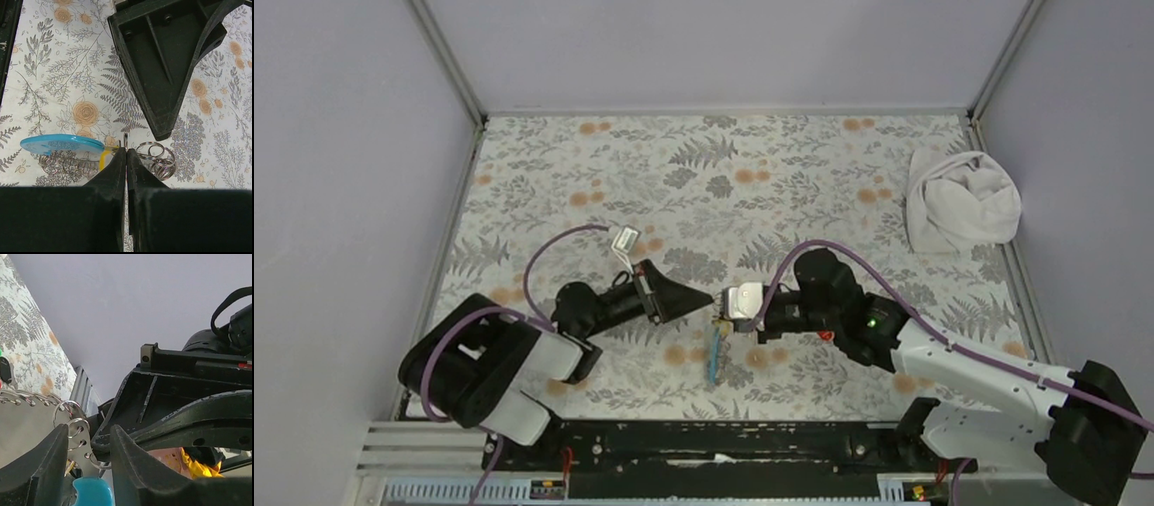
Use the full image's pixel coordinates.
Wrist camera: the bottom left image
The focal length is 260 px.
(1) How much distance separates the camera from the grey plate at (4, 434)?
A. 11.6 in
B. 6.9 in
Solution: B
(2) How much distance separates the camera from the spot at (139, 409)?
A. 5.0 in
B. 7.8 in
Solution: B
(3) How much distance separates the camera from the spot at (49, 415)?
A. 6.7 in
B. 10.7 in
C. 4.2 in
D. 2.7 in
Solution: A
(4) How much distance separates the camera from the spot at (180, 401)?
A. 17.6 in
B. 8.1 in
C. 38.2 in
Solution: B
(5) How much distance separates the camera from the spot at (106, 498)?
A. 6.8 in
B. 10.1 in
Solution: A
